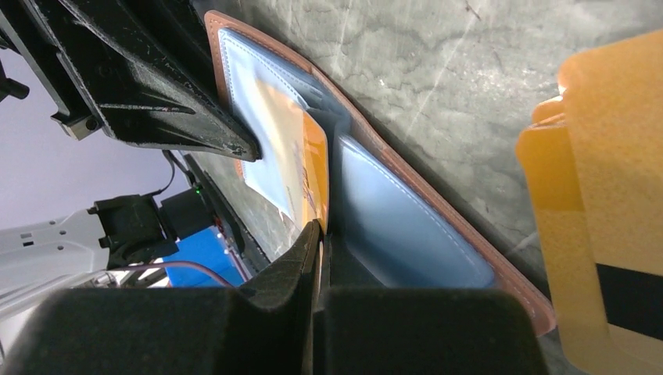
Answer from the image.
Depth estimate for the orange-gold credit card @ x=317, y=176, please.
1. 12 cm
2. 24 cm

1

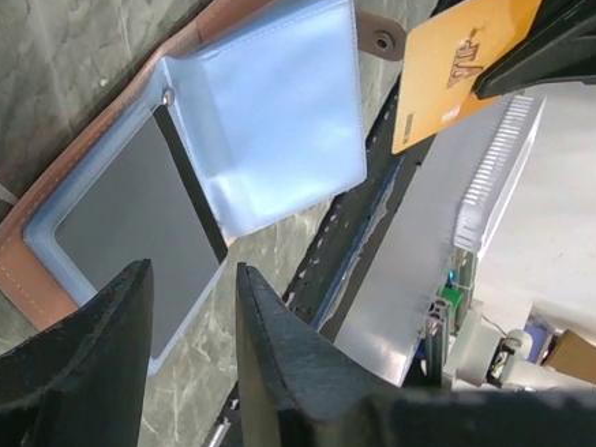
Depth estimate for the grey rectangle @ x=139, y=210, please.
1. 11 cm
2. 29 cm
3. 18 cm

3

